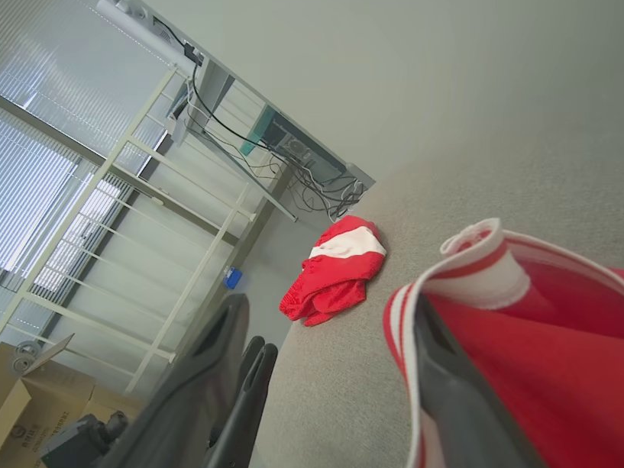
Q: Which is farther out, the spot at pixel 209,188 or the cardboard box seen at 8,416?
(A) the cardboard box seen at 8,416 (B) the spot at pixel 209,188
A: (B) the spot at pixel 209,188
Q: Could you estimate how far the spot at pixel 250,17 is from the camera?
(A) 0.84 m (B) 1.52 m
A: (A) 0.84 m
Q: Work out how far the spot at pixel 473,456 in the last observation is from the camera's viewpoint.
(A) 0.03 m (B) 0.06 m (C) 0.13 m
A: (B) 0.06 m
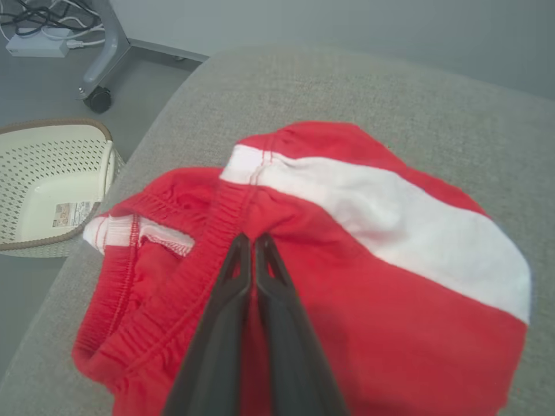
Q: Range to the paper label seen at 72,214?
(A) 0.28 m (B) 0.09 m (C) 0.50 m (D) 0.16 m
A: (C) 0.50 m
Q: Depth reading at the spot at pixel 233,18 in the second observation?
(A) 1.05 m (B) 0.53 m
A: (B) 0.53 m
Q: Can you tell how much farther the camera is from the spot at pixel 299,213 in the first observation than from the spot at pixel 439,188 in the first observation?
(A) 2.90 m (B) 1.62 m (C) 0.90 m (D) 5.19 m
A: (B) 1.62 m
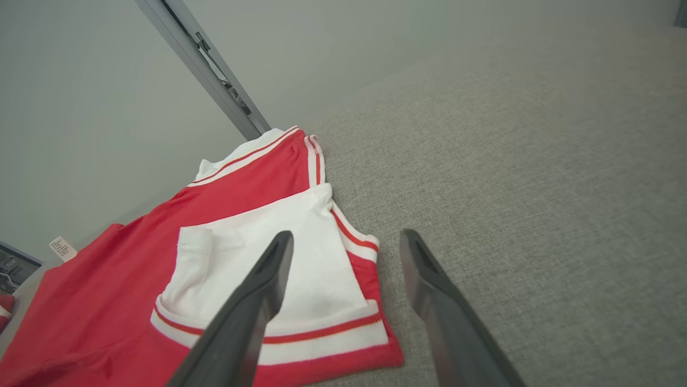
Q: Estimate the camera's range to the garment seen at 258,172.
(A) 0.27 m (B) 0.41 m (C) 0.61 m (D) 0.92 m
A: (A) 0.27 m
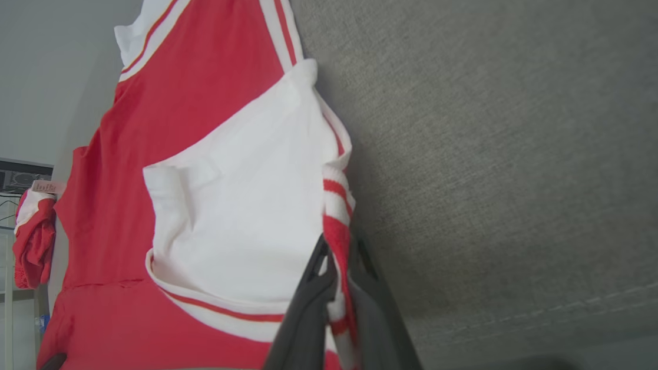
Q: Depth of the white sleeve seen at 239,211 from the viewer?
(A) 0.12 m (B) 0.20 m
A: (A) 0.12 m
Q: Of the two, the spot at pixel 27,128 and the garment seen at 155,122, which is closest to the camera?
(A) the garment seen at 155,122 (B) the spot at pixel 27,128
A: (A) the garment seen at 155,122
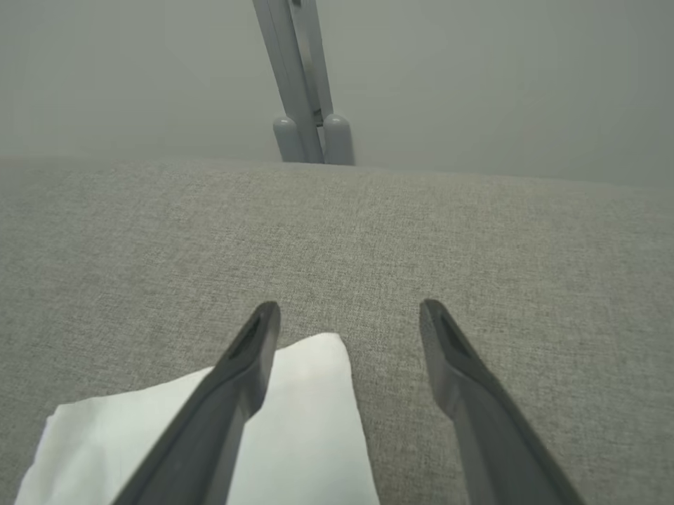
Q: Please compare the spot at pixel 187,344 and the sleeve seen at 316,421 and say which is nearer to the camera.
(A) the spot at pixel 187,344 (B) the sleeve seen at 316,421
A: (B) the sleeve seen at 316,421
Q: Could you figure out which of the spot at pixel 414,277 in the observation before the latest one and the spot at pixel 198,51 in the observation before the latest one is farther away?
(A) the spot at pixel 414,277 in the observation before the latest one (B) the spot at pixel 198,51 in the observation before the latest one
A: (B) the spot at pixel 198,51 in the observation before the latest one
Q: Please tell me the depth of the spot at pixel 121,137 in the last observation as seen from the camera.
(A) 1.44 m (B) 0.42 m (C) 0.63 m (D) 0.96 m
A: (C) 0.63 m
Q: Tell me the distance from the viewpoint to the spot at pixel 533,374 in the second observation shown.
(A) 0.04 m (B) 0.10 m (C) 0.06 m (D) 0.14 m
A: (D) 0.14 m
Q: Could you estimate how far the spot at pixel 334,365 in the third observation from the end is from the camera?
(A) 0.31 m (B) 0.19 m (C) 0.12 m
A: (C) 0.12 m
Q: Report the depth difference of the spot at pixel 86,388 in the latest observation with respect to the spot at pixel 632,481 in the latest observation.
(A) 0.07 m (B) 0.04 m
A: (B) 0.04 m
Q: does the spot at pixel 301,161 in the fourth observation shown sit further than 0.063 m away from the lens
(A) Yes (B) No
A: (A) Yes
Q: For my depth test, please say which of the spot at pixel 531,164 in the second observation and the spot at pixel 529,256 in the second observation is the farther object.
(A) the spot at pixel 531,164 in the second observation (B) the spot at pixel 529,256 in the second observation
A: (A) the spot at pixel 531,164 in the second observation
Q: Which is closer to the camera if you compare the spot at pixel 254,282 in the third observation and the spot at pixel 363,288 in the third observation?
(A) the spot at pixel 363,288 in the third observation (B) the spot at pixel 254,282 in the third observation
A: (B) the spot at pixel 254,282 in the third observation
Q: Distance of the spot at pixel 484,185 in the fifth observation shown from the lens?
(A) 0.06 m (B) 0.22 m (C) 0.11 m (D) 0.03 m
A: (B) 0.22 m
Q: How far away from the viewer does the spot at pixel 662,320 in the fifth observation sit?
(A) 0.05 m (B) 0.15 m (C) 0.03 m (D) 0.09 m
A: (B) 0.15 m
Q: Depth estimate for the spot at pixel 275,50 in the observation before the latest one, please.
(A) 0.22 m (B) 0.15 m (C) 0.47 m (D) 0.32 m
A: (B) 0.15 m
